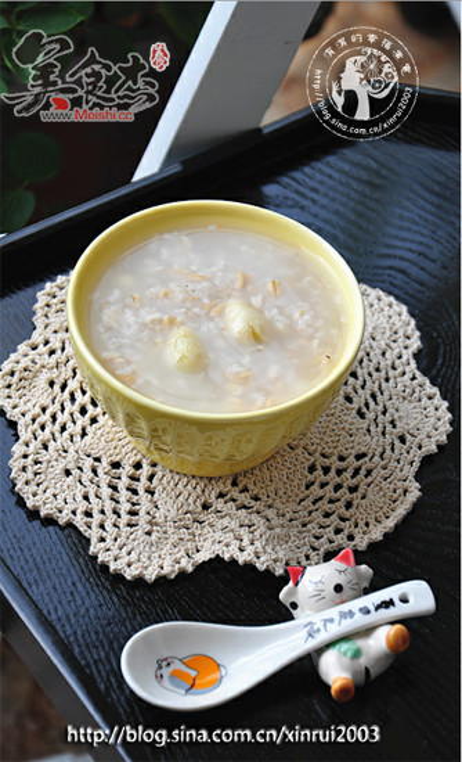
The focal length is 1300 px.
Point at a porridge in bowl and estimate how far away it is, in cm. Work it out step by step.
Location: (217, 320)
Edges: (90, 317), (345, 326)
Size in the image = √((345 - 90)² + (326 - 317)²) = 255 px
Physical size ≈ 10.7 cm
Depth = focal length × physical size / size in the image = 1300 × 10.7 / 255 = 54.5 cm
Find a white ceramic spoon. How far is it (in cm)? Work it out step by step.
Location: (251, 649)
Edges: (126, 679), (433, 599)
Size in the image = √((433 - 126)² + (679 - 599)²) = 317 px
Physical size ≈ 12.3 cm
Depth = focal length × physical size / size in the image = 1300 × 12.3 / 317 = 50.4 cm
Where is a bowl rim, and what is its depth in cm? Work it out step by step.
Location: (205, 414)
Edges: (67, 309), (363, 329)
Size in the image = √((363 - 67)² + (329 - 309)²) = 297 px
Physical size ≈ 11.8 cm
Depth = focal length × physical size / size in the image = 1300 × 11.8 / 297 = 51.6 cm
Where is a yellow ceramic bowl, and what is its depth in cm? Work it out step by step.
Location: (187, 426)
Edges: (176, 204), (231, 473)
Size in the image = √((231 - 176)² + (473 - 204)²) = 275 px
Physical size ≈ 11.2 cm
Depth = focal length × physical size / size in the image = 1300 × 11.2 / 275 = 52.9 cm
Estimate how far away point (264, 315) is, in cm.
54.8
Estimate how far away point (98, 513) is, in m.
0.542
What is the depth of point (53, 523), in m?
0.544
